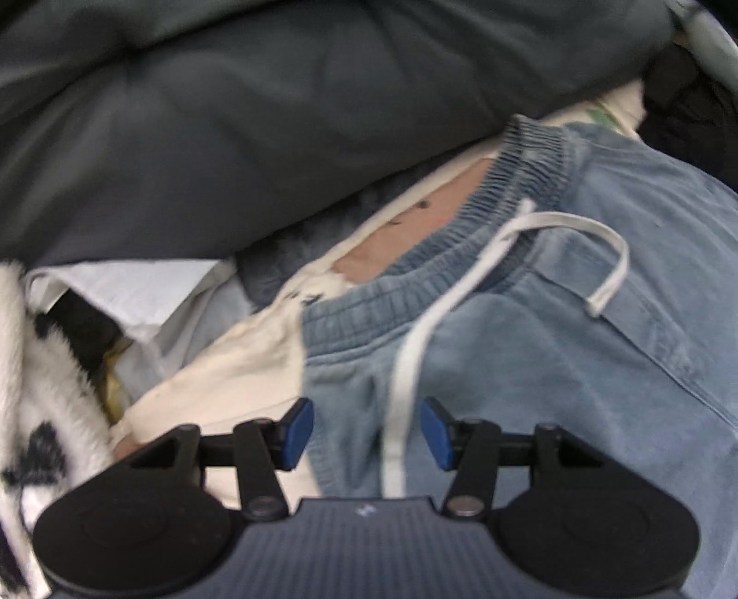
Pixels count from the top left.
Can the camera see the white drawstring right now? yes
Give the pixel coordinates of the elastic waistband. [508, 203]
How far is point [361, 334] away from point [554, 108]? A rough figure will do. 31 centimetres
Report the depth value at the dark grey duvet at [231, 115]. A rough figure will do. 19 centimetres
Depth of point [330, 101] from the viewer? A rough figure will do. 21 centimetres
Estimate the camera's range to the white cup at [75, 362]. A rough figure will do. I can't find the white cup in this picture.
